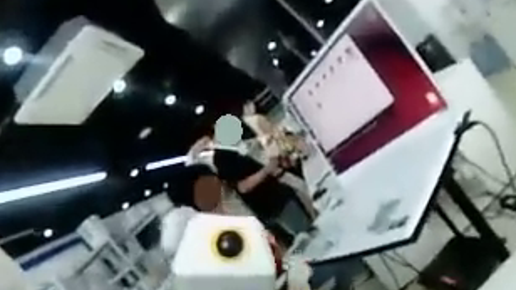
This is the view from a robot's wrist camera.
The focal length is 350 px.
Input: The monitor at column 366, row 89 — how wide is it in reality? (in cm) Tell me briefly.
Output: Side to side, the width of the monitor at column 366, row 89 is about 22.2 centimetres.
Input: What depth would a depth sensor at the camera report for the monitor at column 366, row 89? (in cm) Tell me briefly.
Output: The monitor at column 366, row 89 sits 63.9 centimetres from the camera.
